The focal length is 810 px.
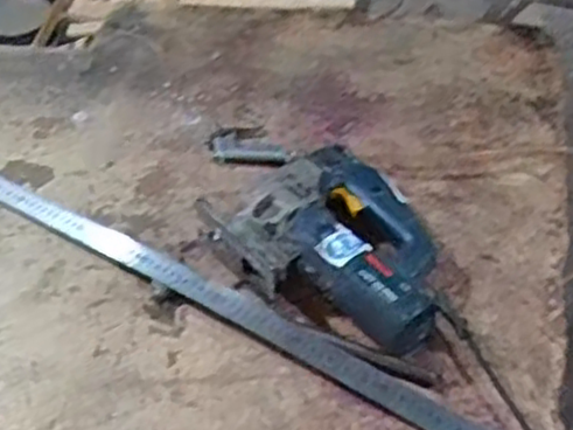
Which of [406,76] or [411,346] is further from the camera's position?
[406,76]

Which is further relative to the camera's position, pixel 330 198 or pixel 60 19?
pixel 60 19

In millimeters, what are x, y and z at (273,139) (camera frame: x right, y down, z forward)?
(-16, -94, 1013)

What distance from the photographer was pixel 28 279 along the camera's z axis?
2.923 feet

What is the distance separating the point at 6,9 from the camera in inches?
87.37

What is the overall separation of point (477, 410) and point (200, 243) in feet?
1.138

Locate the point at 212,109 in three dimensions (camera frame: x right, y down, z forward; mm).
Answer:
(-96, -138, 1054)

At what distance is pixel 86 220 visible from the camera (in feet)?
3.009

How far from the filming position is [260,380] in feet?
2.612

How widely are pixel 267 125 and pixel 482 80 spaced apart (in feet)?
0.955

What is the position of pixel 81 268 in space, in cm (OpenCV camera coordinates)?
(-22.7, 5.9, 89.4)

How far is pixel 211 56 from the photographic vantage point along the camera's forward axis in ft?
3.686

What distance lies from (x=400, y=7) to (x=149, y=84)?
1.605 meters

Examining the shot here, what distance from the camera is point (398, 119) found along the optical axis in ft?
3.363

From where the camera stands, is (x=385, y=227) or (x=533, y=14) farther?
(x=533, y=14)

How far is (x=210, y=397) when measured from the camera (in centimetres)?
78.7

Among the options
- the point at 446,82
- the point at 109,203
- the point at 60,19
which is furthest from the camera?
the point at 60,19

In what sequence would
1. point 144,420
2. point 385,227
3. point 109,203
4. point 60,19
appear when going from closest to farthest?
point 144,420, point 385,227, point 109,203, point 60,19

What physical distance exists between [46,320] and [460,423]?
438mm

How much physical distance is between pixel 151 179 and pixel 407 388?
0.410 meters

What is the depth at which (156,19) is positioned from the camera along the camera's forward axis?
3.890ft

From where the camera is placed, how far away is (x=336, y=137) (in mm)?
999

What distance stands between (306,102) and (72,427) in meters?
0.499
